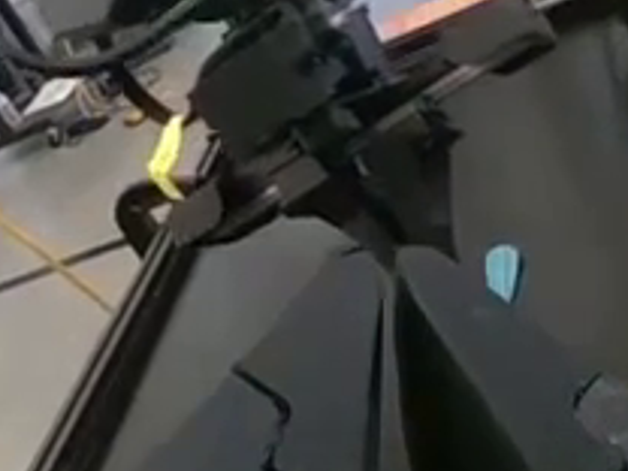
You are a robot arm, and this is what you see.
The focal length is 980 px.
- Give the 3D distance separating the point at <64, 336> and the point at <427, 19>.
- About 86.4 inches.
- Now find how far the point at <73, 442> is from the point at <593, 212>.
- About 12.3 inches.
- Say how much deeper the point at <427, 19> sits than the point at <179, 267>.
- About 4.5 inches.
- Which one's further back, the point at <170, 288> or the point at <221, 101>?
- The point at <170, 288>.
